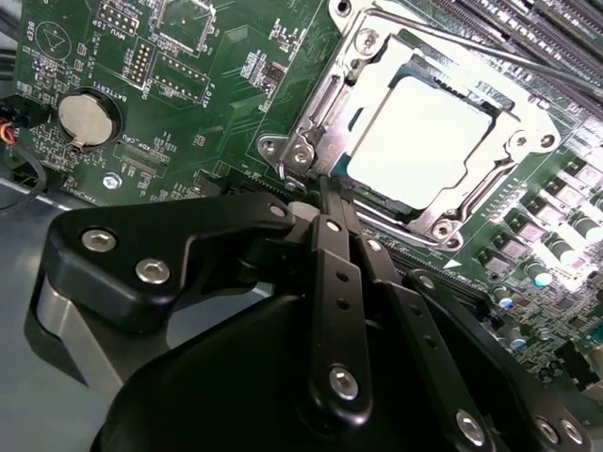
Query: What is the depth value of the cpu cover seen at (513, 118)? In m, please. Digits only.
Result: 0.134
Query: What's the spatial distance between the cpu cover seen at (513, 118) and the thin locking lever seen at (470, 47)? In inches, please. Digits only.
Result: 1.2
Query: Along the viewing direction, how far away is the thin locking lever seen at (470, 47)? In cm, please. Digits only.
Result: 12.7
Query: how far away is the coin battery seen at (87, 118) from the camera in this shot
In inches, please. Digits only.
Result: 5.5
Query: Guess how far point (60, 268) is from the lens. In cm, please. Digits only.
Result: 6.7
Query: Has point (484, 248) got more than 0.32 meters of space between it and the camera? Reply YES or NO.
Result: NO
